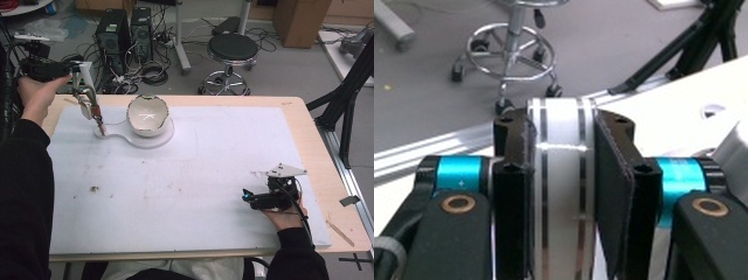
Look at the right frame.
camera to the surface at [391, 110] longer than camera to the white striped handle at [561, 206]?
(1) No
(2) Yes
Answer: 2
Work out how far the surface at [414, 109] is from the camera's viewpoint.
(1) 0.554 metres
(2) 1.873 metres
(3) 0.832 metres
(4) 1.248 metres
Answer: 4
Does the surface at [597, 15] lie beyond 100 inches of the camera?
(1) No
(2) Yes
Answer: 1
